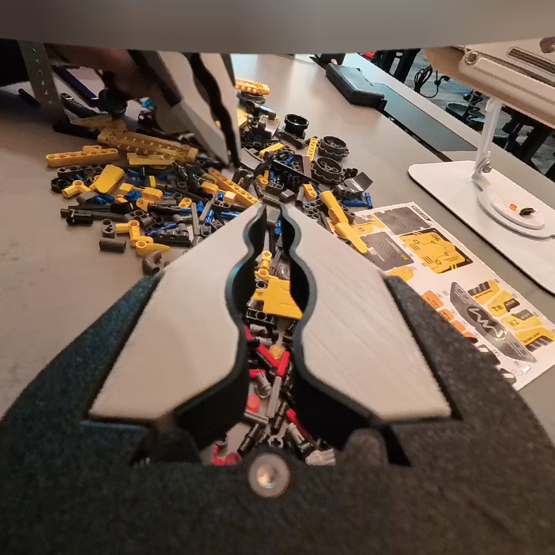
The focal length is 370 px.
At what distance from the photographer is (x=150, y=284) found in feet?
0.311

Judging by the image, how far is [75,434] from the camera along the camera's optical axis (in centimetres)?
6.4

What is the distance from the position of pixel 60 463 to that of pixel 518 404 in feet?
0.255

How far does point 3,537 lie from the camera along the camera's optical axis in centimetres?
5.3

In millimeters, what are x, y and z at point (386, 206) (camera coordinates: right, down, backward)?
(113, -75, -376)

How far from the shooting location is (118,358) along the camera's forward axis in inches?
2.99

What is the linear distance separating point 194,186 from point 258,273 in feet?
0.354

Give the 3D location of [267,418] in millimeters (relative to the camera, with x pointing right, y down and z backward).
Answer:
(-5, 70, -193)

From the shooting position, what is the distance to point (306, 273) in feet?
0.327

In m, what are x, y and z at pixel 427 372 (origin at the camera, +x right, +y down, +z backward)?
(0.029, 0.018, -0.074)

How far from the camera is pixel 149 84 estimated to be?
292 mm

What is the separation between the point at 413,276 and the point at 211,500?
284 mm

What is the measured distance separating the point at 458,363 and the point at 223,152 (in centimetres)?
27.9

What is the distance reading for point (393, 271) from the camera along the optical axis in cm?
30.5

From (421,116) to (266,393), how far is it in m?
0.583

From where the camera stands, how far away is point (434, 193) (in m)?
0.413

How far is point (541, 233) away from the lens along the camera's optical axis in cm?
39.1
